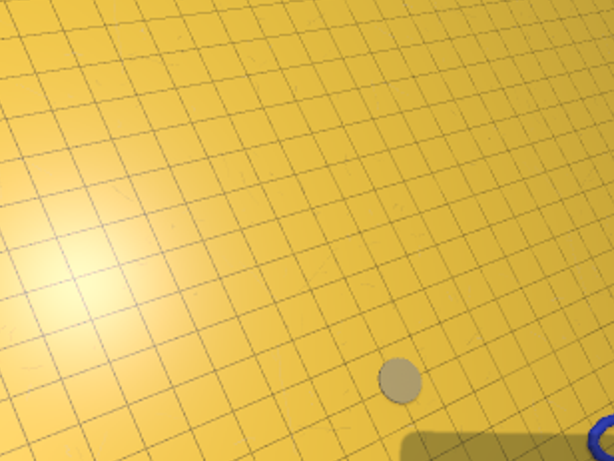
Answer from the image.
- How far is the coin seen at (399, 380) from me, looking through this camera?
- 0.262 m
- Tell me the distance between the point at (567, 226) and the coin seen at (399, 380).
- 0.126 m
- Depth to the point at (300, 128), please.
- 0.300 m
